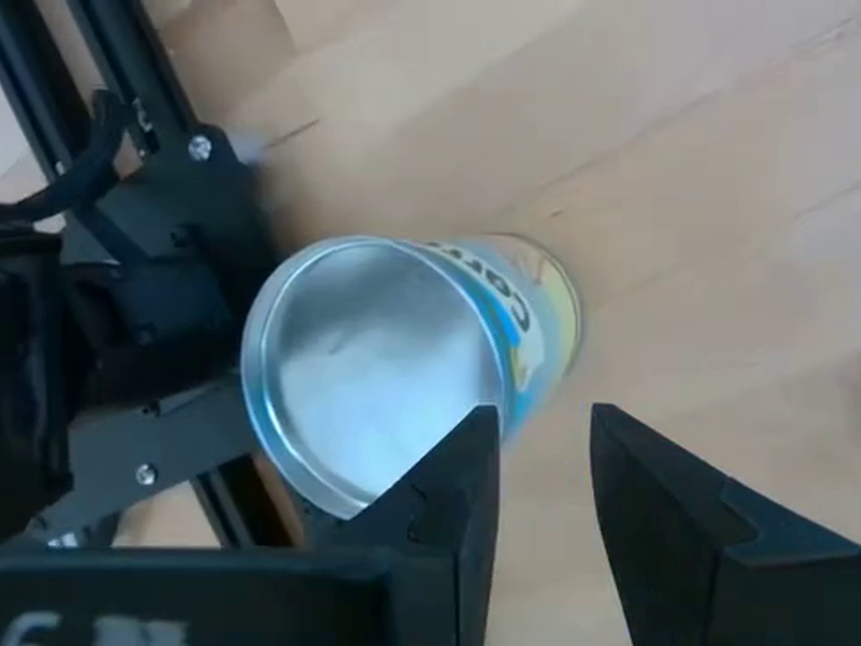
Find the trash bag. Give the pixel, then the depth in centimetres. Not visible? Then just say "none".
none
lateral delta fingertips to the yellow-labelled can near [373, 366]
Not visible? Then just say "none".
3.7cm to the left
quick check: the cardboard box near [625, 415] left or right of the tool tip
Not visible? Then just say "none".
none
